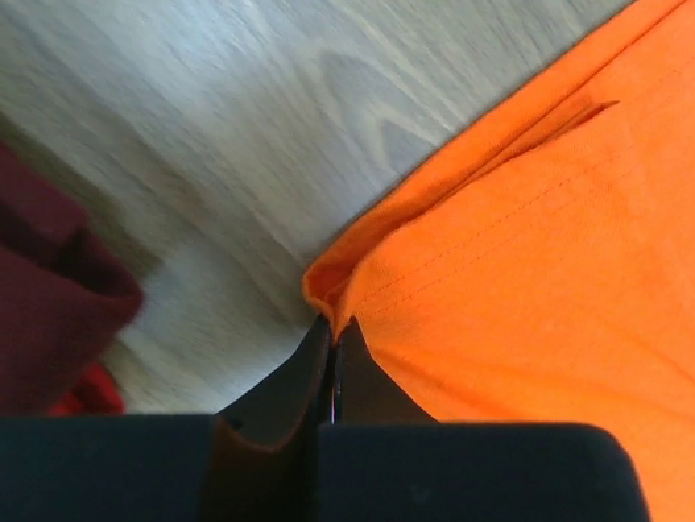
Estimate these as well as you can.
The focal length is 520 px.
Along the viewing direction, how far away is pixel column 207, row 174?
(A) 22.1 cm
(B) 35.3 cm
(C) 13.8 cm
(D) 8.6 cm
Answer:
C
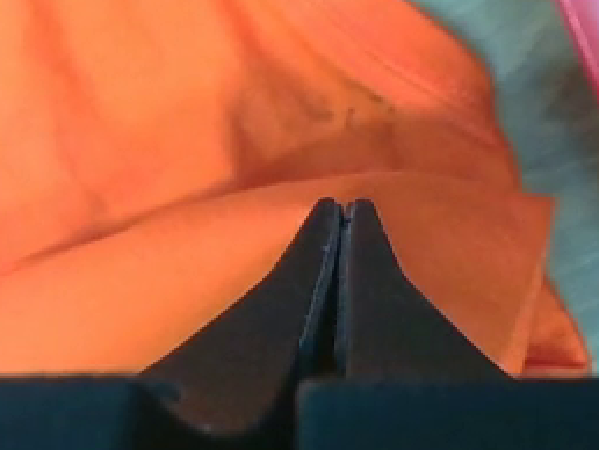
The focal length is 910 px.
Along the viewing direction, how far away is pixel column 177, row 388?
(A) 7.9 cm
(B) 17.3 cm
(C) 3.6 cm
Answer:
A
